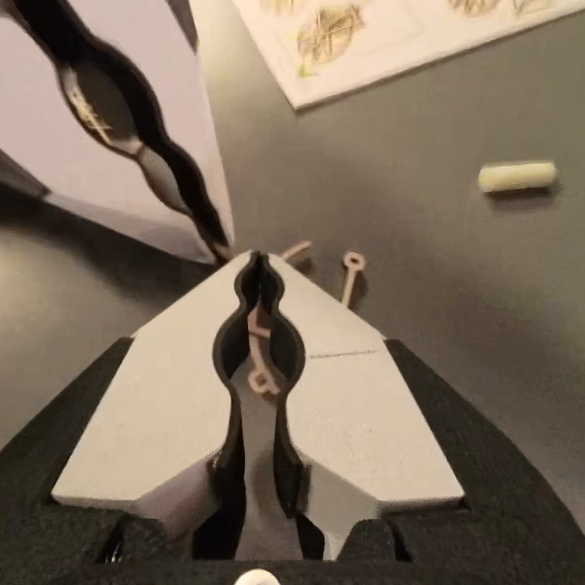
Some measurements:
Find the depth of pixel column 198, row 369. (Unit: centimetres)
9 cm

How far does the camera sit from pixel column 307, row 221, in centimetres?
17 cm

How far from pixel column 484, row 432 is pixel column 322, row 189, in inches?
5 in

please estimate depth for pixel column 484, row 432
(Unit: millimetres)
77 mm

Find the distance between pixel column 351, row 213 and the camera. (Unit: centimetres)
18 cm

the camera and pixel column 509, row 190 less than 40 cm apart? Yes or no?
Yes

